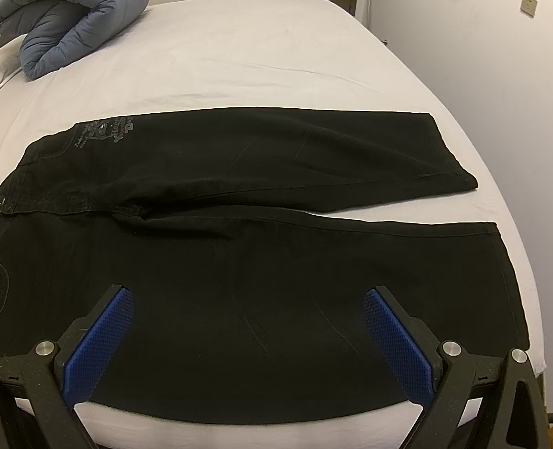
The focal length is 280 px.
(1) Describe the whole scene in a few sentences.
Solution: A pair of black pants lies spread out on a bed with a white sheet, and a bunched-up blue-grey blanket sits in the top left corner. Two dark gripper parts with blue pads reach in from the bottom of the view. A pale wall runs along the right side.
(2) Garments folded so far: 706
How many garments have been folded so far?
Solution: So far, 706 garments have been folded.
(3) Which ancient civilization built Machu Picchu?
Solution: Machu Picchu was built by the Inca.
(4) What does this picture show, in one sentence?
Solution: It shows black pants laid flat on a white-sheeted bed, with gripper fingers with blue pads in front of them.
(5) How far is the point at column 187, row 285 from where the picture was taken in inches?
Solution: 10.0
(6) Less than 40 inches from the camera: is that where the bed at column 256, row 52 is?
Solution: yes
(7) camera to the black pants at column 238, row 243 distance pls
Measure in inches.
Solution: 11.2
